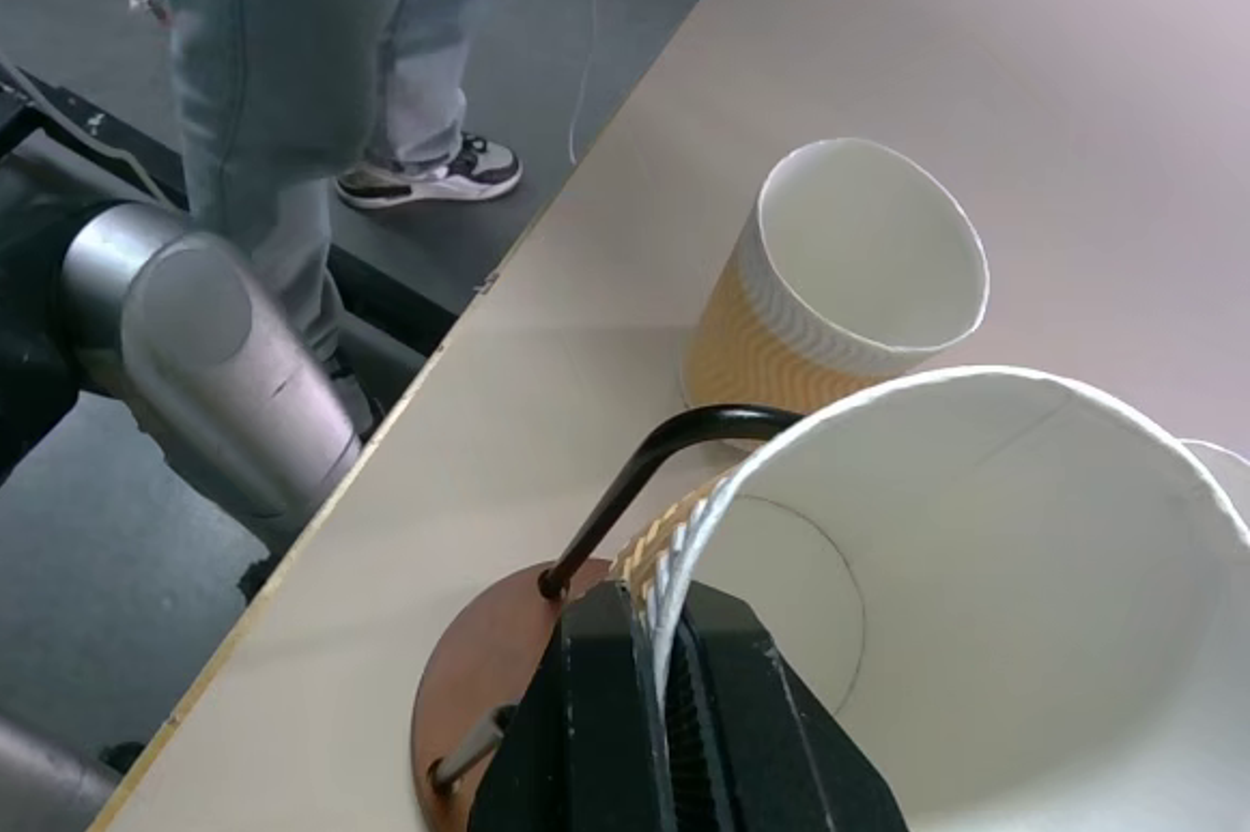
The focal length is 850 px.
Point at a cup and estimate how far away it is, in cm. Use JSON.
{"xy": [855, 274], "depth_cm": 27.7}
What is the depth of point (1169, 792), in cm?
9.8
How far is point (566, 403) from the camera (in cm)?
29.4
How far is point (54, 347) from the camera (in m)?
0.36
